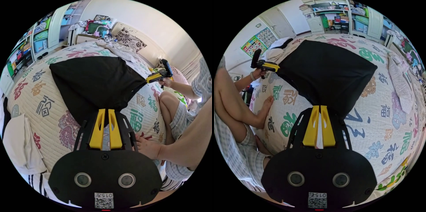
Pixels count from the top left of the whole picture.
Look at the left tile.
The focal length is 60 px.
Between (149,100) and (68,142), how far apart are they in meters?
0.446

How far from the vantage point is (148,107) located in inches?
11.60

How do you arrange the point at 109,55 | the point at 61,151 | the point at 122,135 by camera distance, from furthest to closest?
the point at 109,55 > the point at 61,151 > the point at 122,135

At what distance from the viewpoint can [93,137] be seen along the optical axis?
0.226 feet

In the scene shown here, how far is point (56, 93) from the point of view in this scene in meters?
0.162

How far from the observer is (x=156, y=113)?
31.5 cm

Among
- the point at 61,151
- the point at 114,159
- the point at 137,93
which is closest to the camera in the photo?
the point at 114,159

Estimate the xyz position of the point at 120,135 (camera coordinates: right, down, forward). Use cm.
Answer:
(1.7, 3.4, 7.3)

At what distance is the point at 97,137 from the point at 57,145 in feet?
0.479

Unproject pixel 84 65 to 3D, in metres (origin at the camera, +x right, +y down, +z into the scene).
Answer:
(-0.103, -0.194, 0.227)

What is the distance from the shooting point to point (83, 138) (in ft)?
0.217

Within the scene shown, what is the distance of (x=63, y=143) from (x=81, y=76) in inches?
9.04

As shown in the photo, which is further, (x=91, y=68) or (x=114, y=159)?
(x=91, y=68)

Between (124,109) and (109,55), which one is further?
(109,55)

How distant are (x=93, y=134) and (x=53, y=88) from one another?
0.217 metres

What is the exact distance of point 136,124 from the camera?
229 millimetres

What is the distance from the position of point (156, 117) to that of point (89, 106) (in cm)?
37.3

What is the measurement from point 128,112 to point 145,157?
0.200 meters

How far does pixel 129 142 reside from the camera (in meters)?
0.063

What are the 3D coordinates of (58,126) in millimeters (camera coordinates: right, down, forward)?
(-135, 49, 133)

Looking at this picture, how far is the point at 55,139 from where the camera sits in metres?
0.120

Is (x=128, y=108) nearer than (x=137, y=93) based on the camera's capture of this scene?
Yes

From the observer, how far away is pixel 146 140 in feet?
0.755
